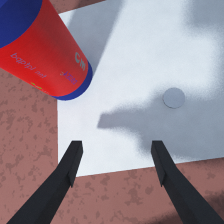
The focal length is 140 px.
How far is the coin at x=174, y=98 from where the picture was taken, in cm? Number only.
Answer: 14.2
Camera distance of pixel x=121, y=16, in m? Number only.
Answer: 0.189
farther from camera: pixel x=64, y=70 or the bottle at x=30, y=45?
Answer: pixel x=64, y=70
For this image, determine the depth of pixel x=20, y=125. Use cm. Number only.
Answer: 18.1
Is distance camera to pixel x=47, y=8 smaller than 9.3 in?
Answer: yes
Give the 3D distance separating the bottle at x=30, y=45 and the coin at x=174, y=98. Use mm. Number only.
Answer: 133
